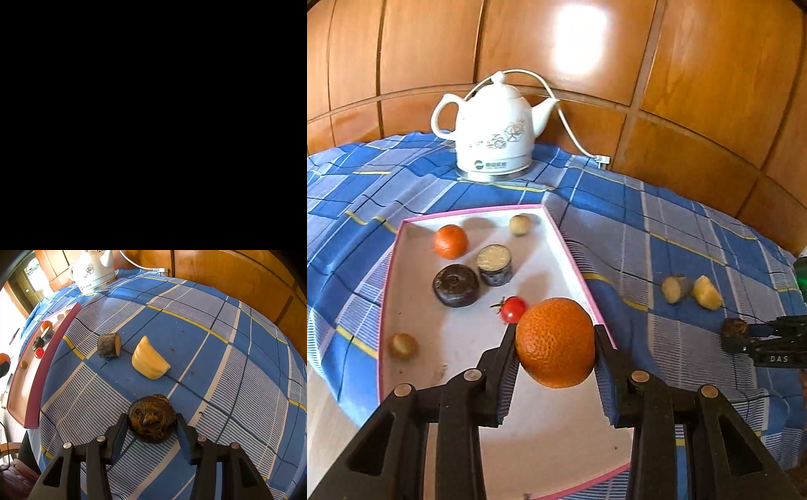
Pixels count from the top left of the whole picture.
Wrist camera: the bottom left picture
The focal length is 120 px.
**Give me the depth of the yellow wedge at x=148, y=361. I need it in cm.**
12.5 cm

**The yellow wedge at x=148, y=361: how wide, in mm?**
43 mm

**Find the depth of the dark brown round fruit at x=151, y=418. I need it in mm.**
98 mm

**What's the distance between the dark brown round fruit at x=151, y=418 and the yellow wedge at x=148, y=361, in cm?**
6.1 cm

